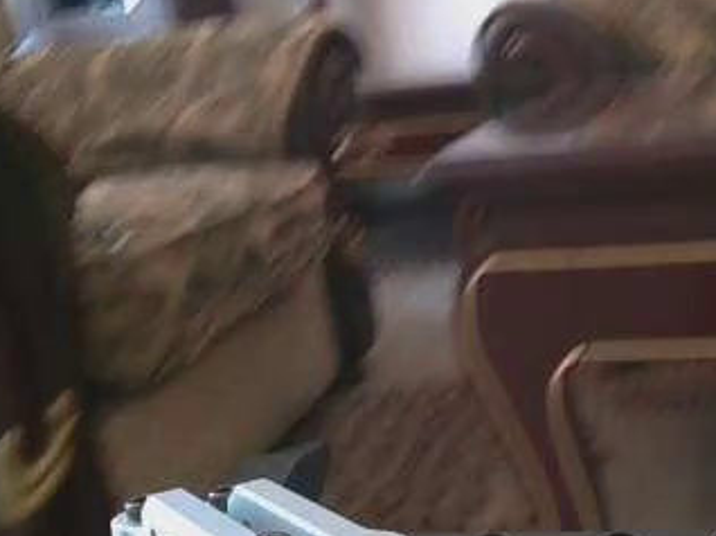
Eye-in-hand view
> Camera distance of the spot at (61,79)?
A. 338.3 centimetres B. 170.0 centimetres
B
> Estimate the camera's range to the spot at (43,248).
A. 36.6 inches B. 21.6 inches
A
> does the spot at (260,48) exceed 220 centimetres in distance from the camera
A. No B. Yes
A
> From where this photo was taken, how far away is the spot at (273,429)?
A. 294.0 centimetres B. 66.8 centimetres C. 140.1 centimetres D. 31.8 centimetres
C
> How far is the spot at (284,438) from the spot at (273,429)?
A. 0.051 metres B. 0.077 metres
B
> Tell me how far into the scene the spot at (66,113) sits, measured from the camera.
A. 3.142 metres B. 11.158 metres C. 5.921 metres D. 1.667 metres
D
